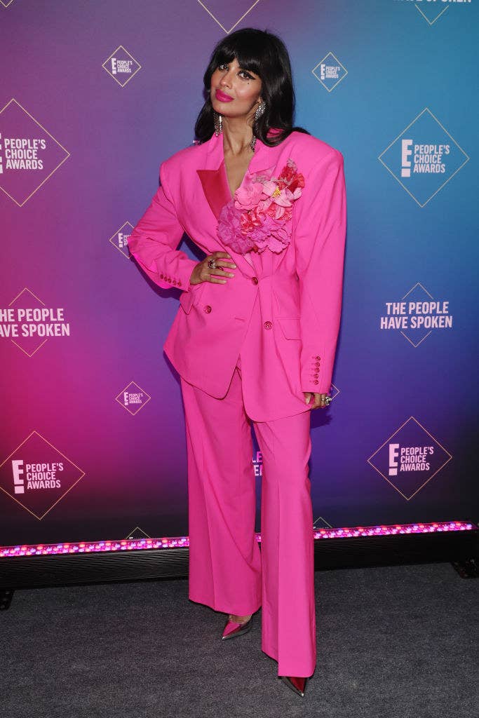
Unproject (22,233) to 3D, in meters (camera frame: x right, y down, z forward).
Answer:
(-0.81, -0.47, 2.58)

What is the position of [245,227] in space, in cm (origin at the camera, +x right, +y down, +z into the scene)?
(2, -37, 196)

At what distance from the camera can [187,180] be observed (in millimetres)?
2215

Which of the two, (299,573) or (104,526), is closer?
(299,573)

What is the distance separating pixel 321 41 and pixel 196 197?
854 mm

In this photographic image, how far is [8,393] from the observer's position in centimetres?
272

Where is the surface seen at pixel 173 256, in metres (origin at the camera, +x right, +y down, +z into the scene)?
(-0.22, -0.34, 2.33)

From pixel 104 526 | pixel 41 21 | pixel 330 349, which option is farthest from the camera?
pixel 104 526

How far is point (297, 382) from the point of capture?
210cm

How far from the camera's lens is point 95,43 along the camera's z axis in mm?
2465

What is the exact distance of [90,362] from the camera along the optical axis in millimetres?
2729

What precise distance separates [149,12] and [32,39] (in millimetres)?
424

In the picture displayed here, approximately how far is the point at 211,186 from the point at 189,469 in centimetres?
99

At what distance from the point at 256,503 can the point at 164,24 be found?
1902 mm

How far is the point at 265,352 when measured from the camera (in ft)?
6.94

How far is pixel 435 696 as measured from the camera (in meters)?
2.09

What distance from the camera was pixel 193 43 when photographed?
8.19ft

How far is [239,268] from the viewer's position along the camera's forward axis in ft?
6.93

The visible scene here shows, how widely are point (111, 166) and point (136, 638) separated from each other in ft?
5.58

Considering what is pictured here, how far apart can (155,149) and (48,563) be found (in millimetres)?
1630

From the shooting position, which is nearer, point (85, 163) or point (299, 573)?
point (299, 573)

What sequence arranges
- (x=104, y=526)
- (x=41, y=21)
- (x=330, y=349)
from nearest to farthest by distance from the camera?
(x=330, y=349) < (x=41, y=21) < (x=104, y=526)
